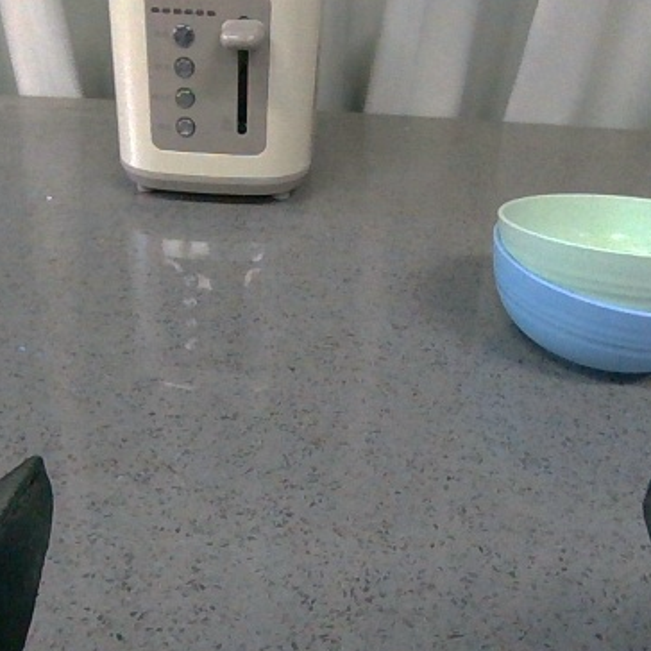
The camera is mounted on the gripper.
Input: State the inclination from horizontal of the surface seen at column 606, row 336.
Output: 72 degrees
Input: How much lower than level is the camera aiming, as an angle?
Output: 31 degrees
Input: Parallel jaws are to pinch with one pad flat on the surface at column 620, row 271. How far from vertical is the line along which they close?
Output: 83 degrees
